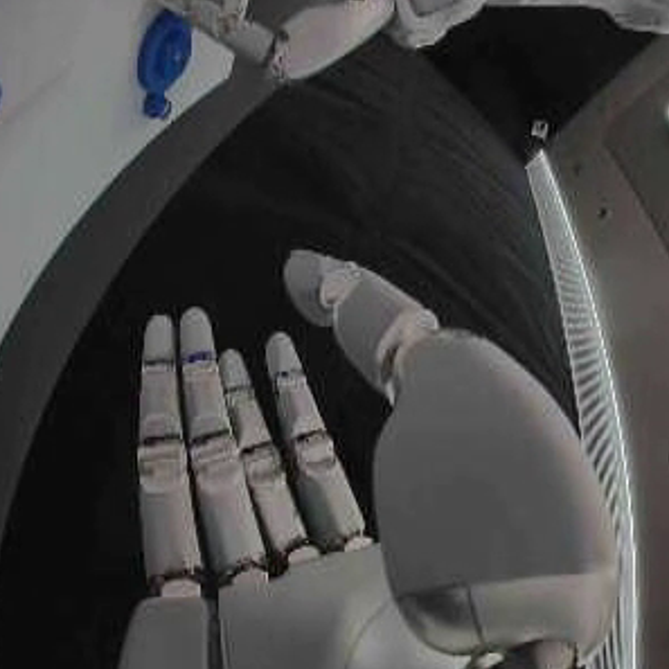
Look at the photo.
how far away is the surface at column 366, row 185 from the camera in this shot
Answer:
113 cm
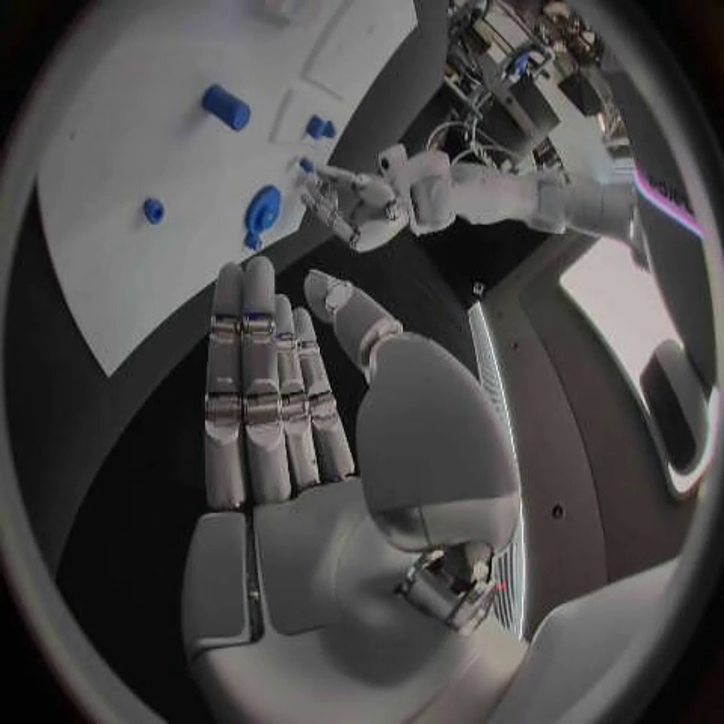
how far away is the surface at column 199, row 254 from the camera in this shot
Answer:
18 cm
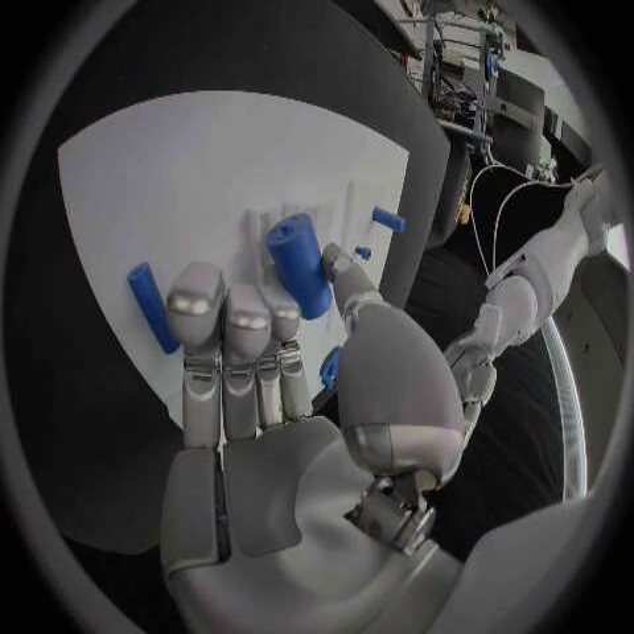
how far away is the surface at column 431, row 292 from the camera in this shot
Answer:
142 cm
